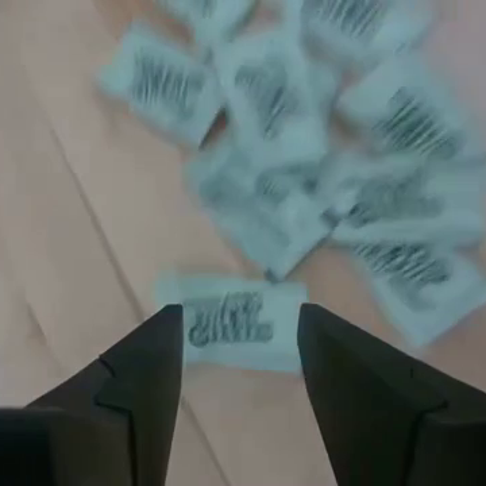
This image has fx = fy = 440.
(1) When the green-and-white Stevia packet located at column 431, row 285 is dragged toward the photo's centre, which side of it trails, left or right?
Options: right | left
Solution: right
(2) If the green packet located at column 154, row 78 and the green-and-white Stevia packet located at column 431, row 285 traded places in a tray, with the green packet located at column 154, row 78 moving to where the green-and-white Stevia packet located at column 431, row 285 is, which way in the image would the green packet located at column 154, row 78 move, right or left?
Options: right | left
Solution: right
